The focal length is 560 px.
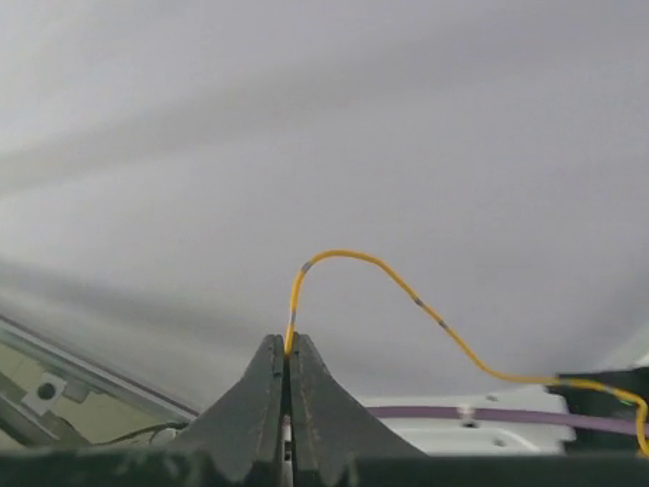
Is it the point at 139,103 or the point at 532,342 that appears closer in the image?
the point at 139,103

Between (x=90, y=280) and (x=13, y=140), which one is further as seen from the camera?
(x=90, y=280)

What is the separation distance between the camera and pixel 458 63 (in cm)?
59.6

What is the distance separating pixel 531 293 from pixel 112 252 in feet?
1.749

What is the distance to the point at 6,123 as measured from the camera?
24.15 inches

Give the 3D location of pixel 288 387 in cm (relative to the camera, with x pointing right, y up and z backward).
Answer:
(-0.7, -2.8, -10.5)

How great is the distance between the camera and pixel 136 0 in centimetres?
56.2

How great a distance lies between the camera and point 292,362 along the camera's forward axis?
4.67 inches

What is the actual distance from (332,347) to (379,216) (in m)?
0.201

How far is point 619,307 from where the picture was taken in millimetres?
734

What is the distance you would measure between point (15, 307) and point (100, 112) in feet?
1.010

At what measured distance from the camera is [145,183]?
64.6 cm

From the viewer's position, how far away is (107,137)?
0.621 m

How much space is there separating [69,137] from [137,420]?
1.342 ft

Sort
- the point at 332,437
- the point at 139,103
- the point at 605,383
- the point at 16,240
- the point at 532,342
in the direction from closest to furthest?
1. the point at 332,437
2. the point at 605,383
3. the point at 139,103
4. the point at 16,240
5. the point at 532,342

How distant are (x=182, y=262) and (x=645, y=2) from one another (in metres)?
0.569

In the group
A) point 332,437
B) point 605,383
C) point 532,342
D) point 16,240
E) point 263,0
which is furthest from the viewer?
point 532,342

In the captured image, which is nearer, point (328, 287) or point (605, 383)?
point (605, 383)

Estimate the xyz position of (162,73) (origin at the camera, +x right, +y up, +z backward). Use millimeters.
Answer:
(-173, 180, -592)

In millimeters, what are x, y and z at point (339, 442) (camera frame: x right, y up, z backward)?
(2, -27, -76)

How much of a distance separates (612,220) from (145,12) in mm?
574

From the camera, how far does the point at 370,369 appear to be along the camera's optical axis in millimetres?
773

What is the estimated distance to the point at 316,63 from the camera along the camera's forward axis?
591 mm
